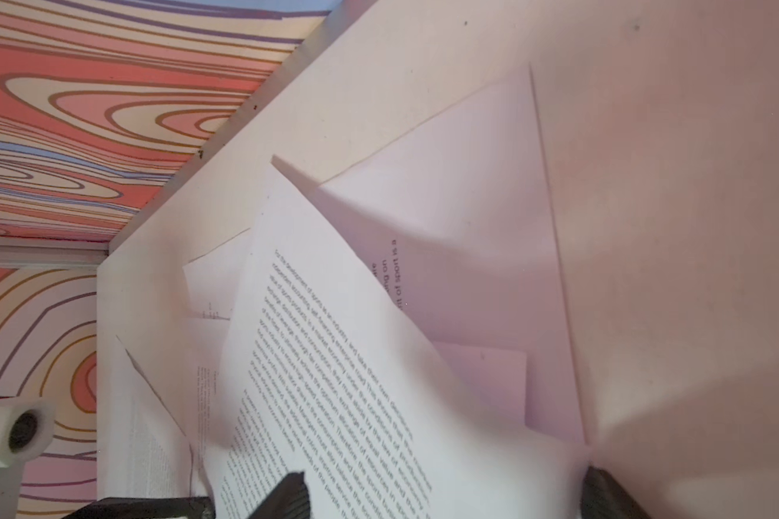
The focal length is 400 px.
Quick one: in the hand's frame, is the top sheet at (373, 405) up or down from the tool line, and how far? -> 25 mm down
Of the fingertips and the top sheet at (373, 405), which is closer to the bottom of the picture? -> the fingertips
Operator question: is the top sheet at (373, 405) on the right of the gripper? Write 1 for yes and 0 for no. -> 0
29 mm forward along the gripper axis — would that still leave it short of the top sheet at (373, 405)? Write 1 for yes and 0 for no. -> 1
